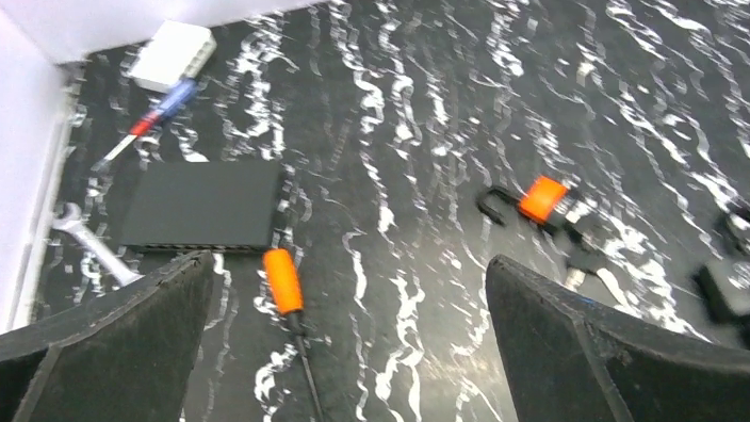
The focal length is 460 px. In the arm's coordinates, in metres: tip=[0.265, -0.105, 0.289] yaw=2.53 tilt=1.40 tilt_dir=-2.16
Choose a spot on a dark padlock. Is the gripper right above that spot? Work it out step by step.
Dark padlock: at (740, 280)
Where the gripper would land: (401, 390)
Gap right in the image: about 0.281 m
Gap up in the image: about 0.073 m
Image right, in the arm's axes = (cos(yaw), sin(yaw)) = (cos(2.53), sin(2.53)) = (-0.819, 0.574)
Image up, in the arm's axes = (-sin(yaw), cos(yaw)) = (-0.574, -0.819)
Move = gap right * image right + gap up * image up = 0.281 * (-0.819, 0.574) + 0.073 * (-0.574, -0.819) = (-0.272, 0.102) m
Target = tip + move = (0.265, -0.105) + (-0.272, 0.102) = (-0.007, -0.003) m
Distance to move = sqrt((-0.272)^2 + 0.102^2) = 0.290 m
Lined up (within 0.02 m)? 0.290 >= 0.02, so no
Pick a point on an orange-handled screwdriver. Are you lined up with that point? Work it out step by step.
Orange-handled screwdriver: at (277, 257)
Where the gripper would land: (401, 390)
Gap right in the image: about -0.110 m
Gap up in the image: about 0.116 m
Image right, in the arm's axes = (cos(yaw), sin(yaw)) = (cos(2.53), sin(2.53)) = (-0.819, 0.574)
Image up, in the arm's axes = (-sin(yaw), cos(yaw)) = (-0.574, -0.819)
Move = gap right * image right + gap up * image up = -0.110 * (-0.819, 0.574) + 0.116 * (-0.574, -0.819) = (0.024, -0.158) m
Target = tip + move = (0.265, -0.105) + (0.024, -0.158) = (0.289, -0.263) m
Distance to move = sqrt(0.024^2 + (-0.158)^2) = 0.160 m
Lined up (within 0.02 m)? 0.160 >= 0.02, so no
